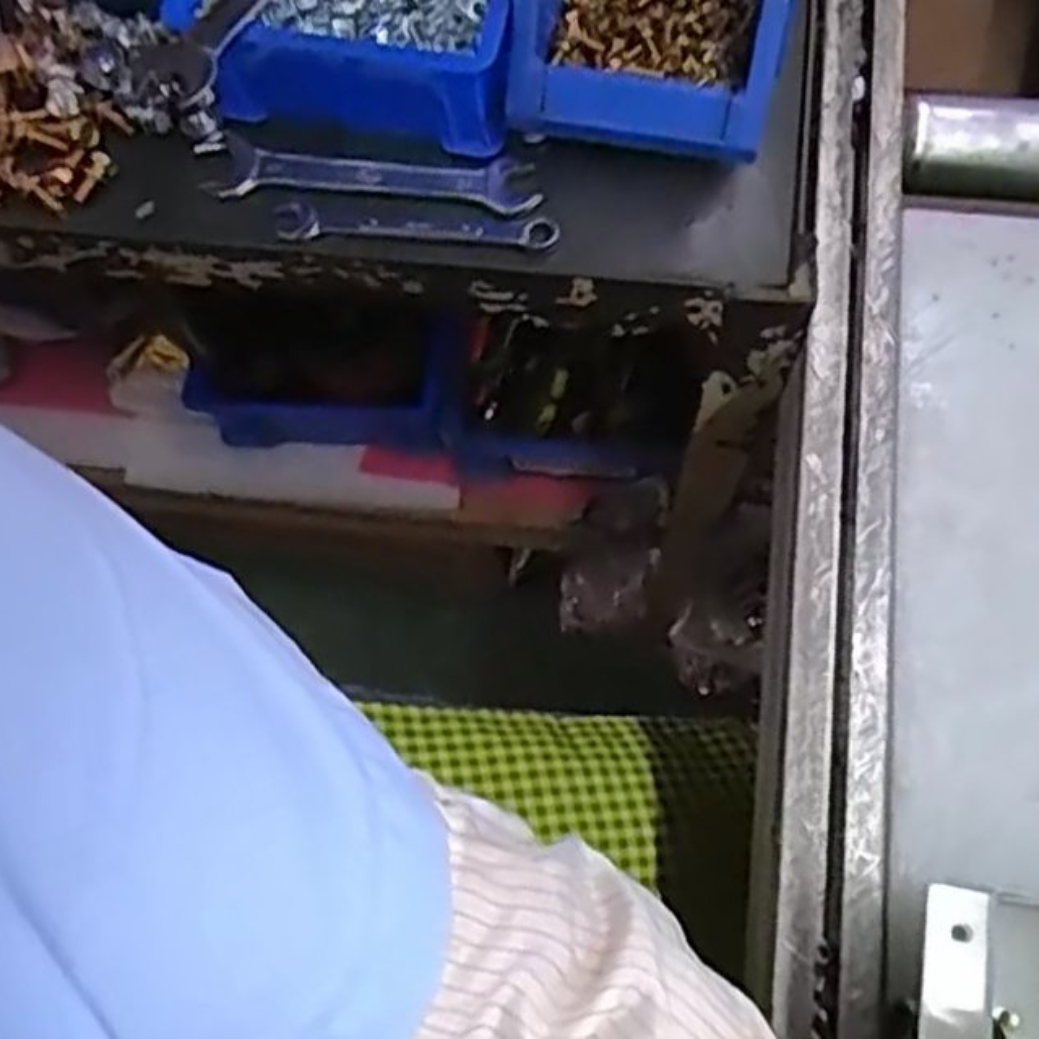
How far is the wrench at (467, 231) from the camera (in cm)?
48.4
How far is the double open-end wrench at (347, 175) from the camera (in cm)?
50.2
